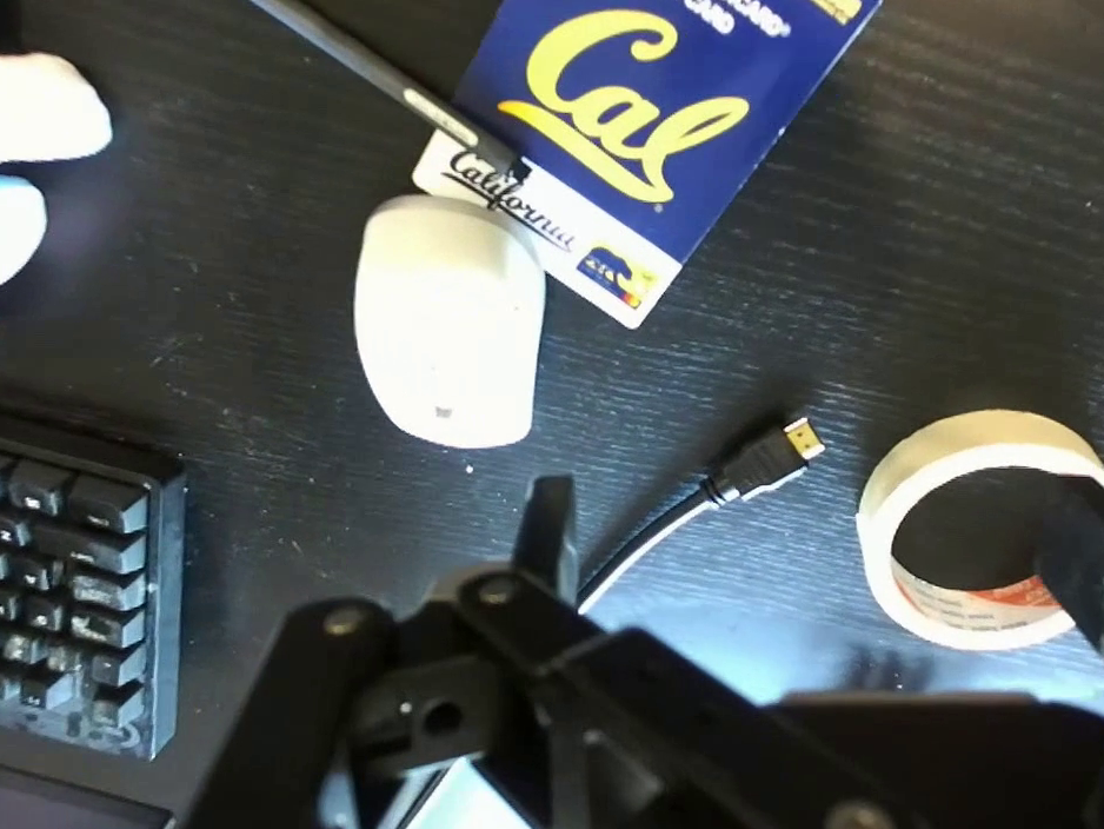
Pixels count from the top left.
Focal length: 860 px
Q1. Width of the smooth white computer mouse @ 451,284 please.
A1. approximately 6.2 centimeters

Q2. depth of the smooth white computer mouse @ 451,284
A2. approximately 27.8 centimeters

